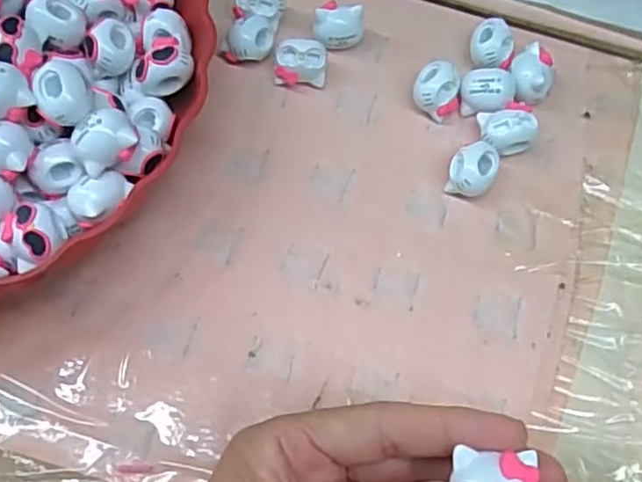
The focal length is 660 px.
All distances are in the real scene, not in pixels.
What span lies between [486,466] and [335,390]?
0.08m

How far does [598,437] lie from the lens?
0.870 feet

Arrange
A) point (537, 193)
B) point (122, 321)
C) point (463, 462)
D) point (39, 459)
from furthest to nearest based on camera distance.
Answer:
1. point (537, 193)
2. point (122, 321)
3. point (39, 459)
4. point (463, 462)

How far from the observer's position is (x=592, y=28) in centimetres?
34.4

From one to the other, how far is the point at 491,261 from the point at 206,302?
0.418 ft

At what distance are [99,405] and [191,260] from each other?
0.235ft

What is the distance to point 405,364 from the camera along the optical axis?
27.5cm

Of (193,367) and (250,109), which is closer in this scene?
(193,367)

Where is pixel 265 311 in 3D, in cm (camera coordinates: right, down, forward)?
(-2.4, 3.0, 28.4)

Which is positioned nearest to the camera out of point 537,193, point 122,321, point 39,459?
point 39,459

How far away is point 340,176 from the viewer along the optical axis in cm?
31.7

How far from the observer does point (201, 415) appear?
0.26 m

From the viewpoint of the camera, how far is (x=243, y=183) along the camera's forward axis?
312 mm

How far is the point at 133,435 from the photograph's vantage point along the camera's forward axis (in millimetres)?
260

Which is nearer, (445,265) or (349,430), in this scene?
(349,430)

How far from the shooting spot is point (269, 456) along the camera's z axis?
0.21 meters

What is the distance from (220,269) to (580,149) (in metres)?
0.18

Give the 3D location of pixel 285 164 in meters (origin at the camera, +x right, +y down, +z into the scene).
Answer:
(-0.017, -0.036, 0.318)

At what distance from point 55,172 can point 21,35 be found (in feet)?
0.19

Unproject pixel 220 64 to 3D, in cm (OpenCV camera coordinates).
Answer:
(-5.2, -9.0, 33.9)

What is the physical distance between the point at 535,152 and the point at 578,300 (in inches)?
3.05

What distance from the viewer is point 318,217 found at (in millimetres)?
307

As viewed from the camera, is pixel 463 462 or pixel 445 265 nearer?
pixel 463 462
